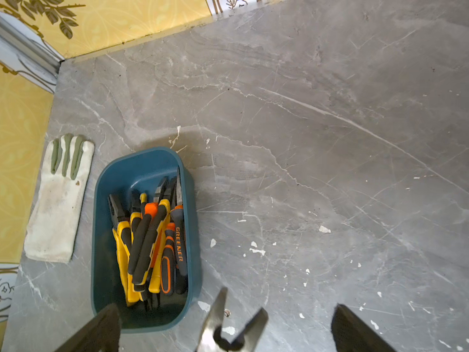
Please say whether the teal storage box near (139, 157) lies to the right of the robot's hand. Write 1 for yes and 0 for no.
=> 0
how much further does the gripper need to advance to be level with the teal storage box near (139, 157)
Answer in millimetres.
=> About 277 millimetres, forward only.
